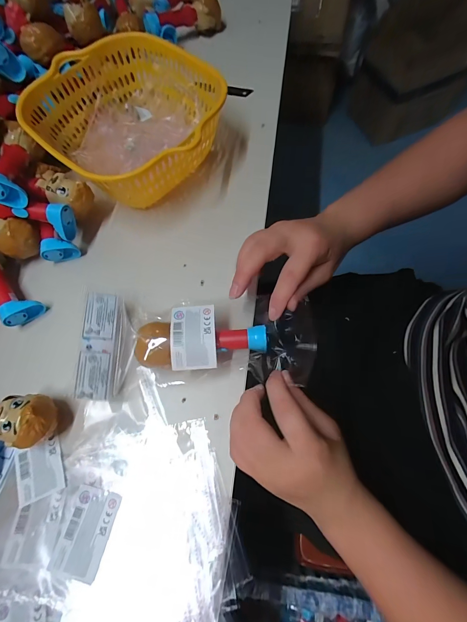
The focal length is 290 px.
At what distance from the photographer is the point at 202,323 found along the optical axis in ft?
0.846

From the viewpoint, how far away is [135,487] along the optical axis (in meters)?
0.251

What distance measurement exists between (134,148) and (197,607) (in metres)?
0.445

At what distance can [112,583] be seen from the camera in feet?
0.720

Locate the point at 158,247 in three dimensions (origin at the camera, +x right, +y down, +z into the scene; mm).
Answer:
(-87, -75, 336)

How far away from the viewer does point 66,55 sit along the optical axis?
0.332 metres

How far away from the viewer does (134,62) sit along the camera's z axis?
366 mm

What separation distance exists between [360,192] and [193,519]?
0.364 meters

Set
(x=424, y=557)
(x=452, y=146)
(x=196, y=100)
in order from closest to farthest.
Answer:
(x=424, y=557)
(x=452, y=146)
(x=196, y=100)

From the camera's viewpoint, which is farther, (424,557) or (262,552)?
(262,552)

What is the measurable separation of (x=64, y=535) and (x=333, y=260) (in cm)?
33.6

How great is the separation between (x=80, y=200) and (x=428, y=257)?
1.280m

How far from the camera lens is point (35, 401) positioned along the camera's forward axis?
0.246 meters

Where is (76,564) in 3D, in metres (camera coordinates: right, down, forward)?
(-0.124, 0.199, 0.226)

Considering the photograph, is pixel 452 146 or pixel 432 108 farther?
pixel 432 108

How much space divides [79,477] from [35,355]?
0.132 metres

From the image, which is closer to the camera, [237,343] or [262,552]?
[237,343]

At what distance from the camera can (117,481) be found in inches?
9.94

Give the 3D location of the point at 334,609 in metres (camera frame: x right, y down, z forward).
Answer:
(0.162, 0.482, 0.465)

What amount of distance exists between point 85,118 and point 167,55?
0.129 m

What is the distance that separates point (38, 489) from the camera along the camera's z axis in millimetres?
252

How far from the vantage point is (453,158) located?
32.2cm

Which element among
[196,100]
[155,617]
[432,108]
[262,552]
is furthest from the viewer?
[432,108]
